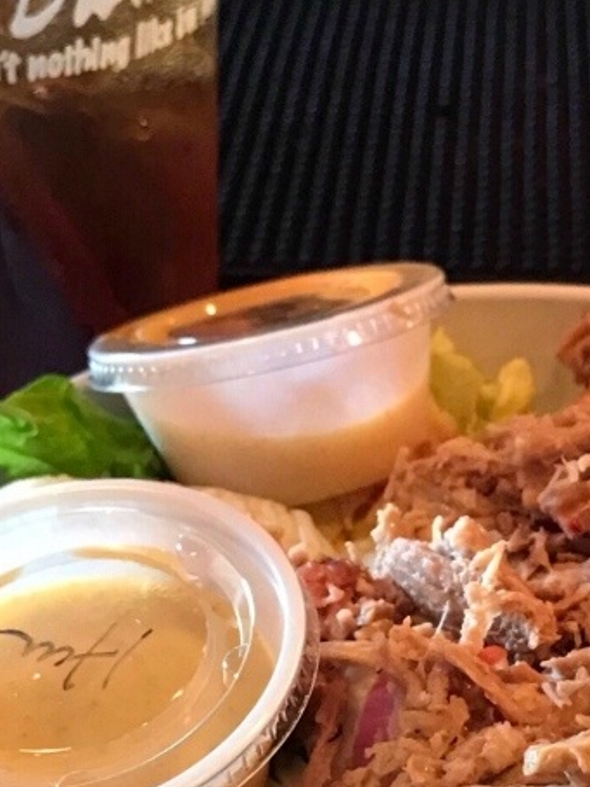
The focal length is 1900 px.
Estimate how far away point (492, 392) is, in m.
0.369
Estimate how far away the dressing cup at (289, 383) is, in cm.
34.0
